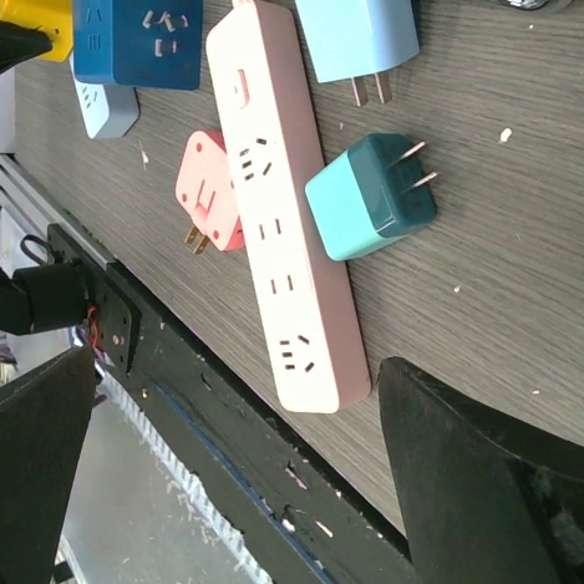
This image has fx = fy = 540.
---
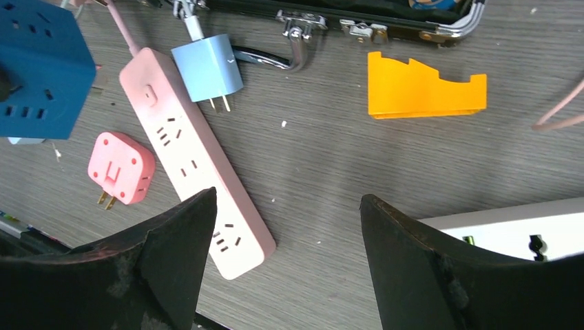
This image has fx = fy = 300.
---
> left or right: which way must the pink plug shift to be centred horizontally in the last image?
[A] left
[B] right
[B]
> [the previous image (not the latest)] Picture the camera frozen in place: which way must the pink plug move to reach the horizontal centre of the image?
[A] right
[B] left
[A]
